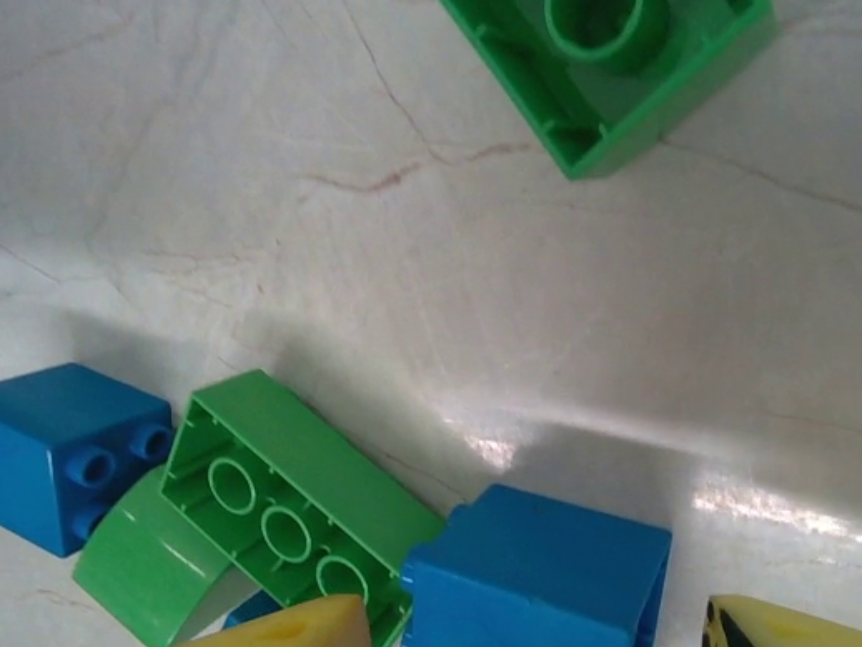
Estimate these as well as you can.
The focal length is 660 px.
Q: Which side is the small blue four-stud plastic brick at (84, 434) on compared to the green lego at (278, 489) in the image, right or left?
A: Left.
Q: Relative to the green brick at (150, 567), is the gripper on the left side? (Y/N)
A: N.
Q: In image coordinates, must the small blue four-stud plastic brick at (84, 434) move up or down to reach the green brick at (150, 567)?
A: Down.
